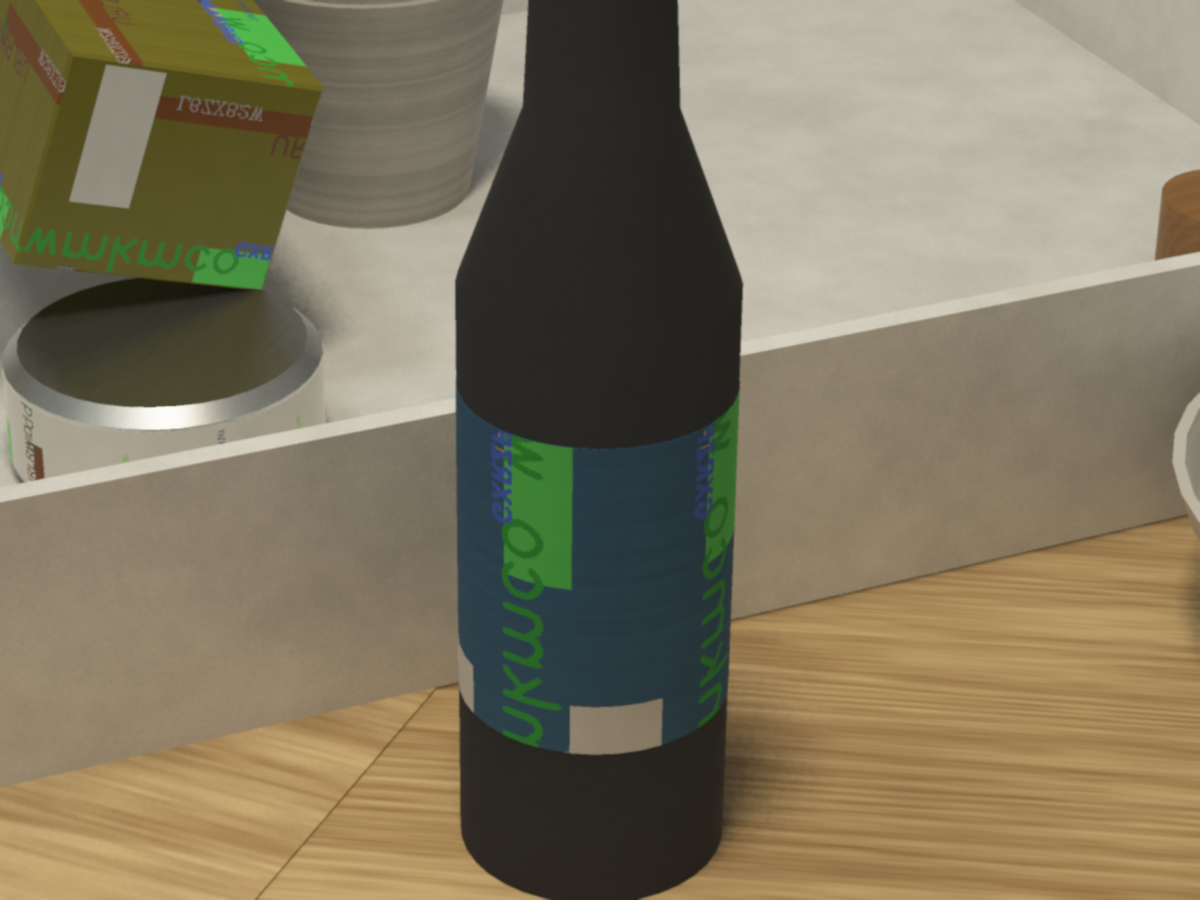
Who is nearer to the camera, the can located at (156, 374) or point (569, 727)? point (569, 727)
I need to know if point (98, 278) is closer than 67 centimeters to the camera. Answer yes or no. no
Guess how far point (65, 69) is from the lens. (in centimeters) 83.6 centimeters
In this picture, how far from the camera is point (620, 874) in centimeters? 71.4 centimeters
Is distance camera to point (1088, 325) smaller than 200 centimeters? Answer yes or no. yes
Find the real distance, not the image one, between the can located at (156, 374) and point (1088, 325). (in centimeters) 24.1 centimeters
